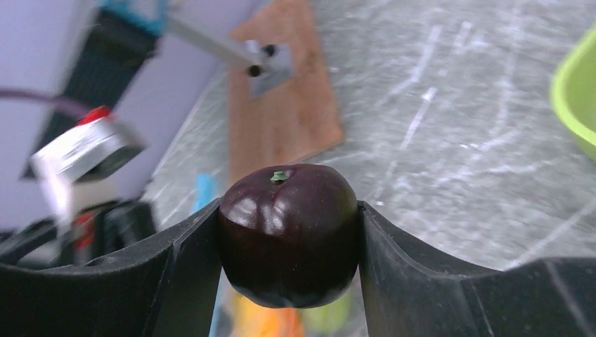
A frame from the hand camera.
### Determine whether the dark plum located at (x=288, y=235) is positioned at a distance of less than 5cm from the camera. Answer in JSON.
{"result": false}

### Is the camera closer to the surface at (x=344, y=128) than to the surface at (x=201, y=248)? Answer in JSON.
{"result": false}

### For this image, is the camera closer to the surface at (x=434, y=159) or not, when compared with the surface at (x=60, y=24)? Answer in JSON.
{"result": true}

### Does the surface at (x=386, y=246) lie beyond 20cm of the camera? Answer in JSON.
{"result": false}

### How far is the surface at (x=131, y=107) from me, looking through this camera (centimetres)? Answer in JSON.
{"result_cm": 67.1}

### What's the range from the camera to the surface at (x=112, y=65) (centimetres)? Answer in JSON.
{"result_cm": 24.0}

